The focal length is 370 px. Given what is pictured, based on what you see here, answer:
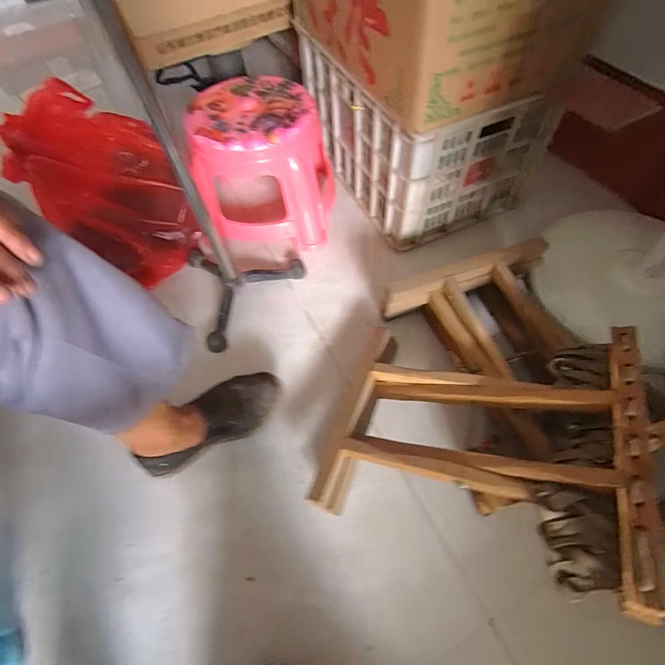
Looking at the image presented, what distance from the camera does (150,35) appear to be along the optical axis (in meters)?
0.786

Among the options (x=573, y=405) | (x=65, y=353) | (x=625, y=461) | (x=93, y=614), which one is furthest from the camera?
(x=93, y=614)

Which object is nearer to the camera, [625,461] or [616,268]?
[625,461]

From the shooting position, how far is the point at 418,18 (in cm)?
47.7

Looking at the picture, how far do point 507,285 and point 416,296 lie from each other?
16.3cm

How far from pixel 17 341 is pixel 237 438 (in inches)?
14.61

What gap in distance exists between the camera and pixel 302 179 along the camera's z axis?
2.481ft

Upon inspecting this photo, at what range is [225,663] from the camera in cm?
46.8

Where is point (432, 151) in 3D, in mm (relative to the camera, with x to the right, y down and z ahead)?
(173, -313, 636)

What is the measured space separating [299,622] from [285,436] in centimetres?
25.2

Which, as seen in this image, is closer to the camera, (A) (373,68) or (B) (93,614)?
(B) (93,614)

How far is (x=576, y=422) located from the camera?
474mm

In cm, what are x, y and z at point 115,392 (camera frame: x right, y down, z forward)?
(-24.4, 6.7, 41.3)

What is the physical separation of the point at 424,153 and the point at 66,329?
58.7 cm

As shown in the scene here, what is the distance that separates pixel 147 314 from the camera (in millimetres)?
398

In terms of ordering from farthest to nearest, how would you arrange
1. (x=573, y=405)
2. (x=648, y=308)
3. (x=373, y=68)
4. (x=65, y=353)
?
(x=648, y=308) > (x=373, y=68) > (x=573, y=405) > (x=65, y=353)

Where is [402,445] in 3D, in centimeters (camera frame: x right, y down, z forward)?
(9.9, 16.1, 52.1)

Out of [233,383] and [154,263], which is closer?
[233,383]

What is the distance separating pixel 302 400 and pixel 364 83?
582mm

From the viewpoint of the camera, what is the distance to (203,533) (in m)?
0.561

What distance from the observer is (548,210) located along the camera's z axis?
855 mm

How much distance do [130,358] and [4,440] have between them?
18.92 inches

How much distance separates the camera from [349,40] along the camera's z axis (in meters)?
0.652
